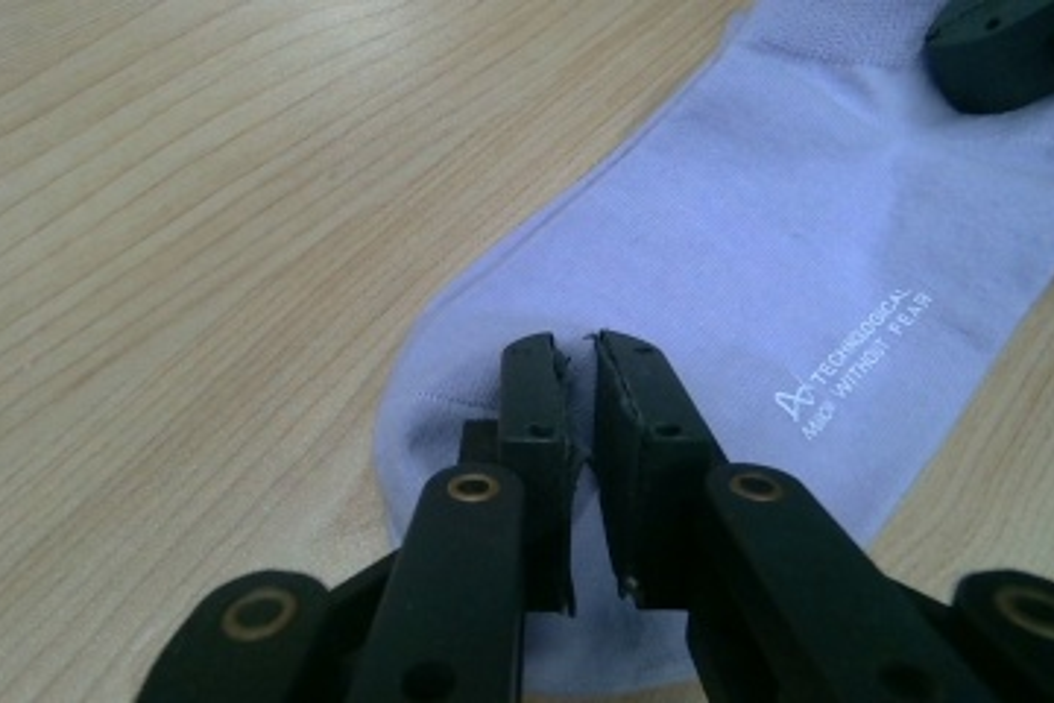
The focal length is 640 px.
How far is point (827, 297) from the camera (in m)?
0.117
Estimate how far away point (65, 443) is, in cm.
11.4
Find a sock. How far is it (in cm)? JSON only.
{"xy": [827, 229], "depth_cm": 12.6}
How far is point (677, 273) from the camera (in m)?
0.117
